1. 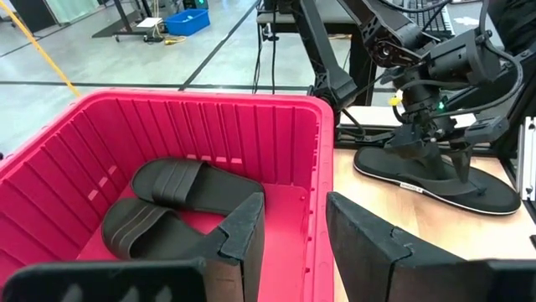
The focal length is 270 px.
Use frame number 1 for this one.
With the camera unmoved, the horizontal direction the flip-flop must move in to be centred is right.
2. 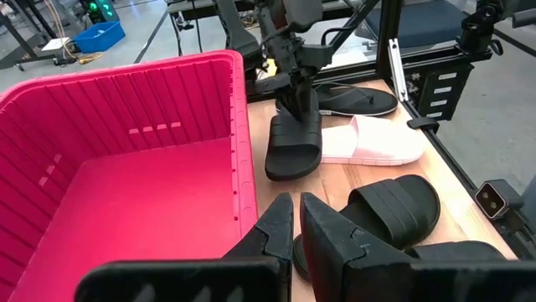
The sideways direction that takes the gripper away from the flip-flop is left.
